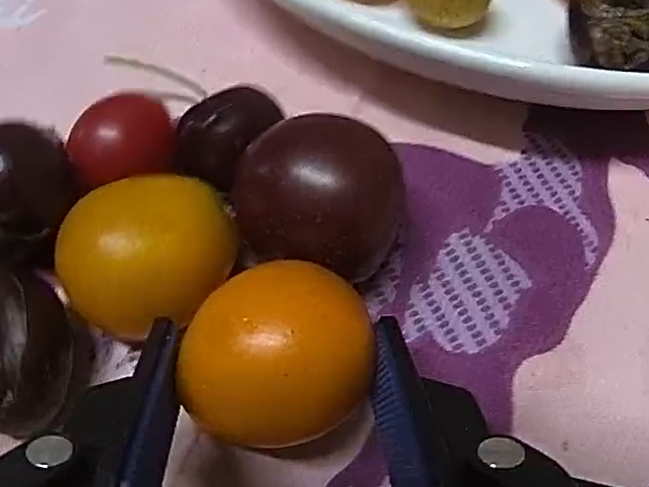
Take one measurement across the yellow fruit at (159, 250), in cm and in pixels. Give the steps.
Actual size: about 4.0 cm
Opposite edges: (60, 281), (235, 227)
Size in pixels = sqrt((235 - 60)^2 + (281 - 227)^2) = 183 px
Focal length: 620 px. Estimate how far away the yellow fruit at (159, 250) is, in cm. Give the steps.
Depth = focal length * actual size / size in pixels = 620 * 4.0 / 183 = 13.6 cm
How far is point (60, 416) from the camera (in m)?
0.13
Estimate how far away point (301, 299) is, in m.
0.11
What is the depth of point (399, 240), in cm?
15.0
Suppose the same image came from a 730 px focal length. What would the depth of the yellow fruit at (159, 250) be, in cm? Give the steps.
Depth = focal length * actual size / size in pixels = 730 * 4.0 / 183 = 16.0 cm
